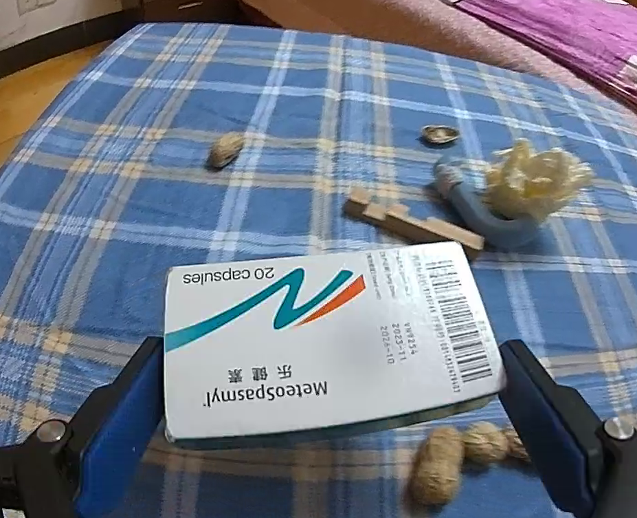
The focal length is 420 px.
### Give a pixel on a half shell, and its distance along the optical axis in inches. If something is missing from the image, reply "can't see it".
440,134, 11.1 inches

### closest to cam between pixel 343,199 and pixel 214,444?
Pixel 214,444.

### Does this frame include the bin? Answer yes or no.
No.

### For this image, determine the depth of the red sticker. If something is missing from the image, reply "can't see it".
can't see it

